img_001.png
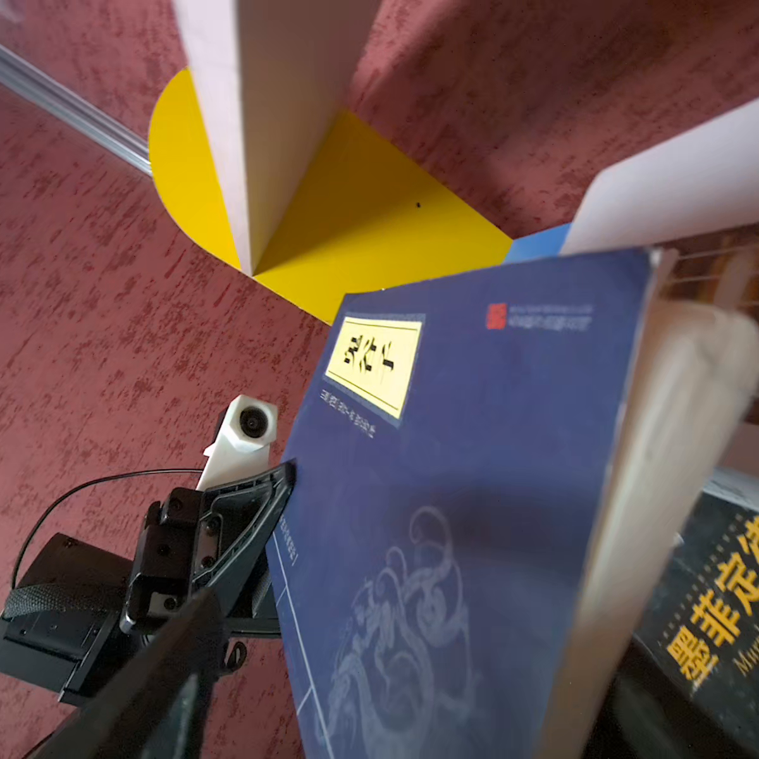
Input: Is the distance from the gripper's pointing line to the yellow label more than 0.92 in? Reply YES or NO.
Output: NO
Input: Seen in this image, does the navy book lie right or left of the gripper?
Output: right
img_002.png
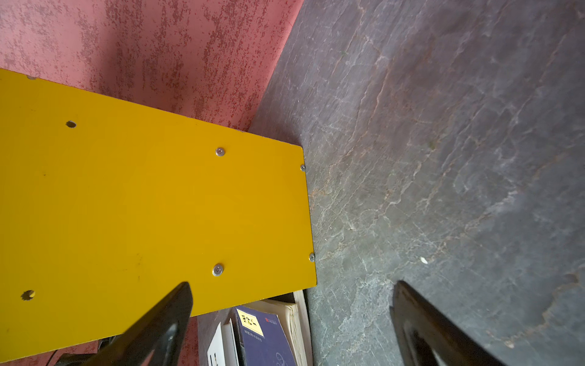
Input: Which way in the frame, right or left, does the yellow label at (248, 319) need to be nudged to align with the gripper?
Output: right
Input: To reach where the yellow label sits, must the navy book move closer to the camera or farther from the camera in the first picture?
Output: farther
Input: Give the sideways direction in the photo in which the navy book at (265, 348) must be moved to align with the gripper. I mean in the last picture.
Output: right
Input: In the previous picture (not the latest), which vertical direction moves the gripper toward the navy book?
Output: up
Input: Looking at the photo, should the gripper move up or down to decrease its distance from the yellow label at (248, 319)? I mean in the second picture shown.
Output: down
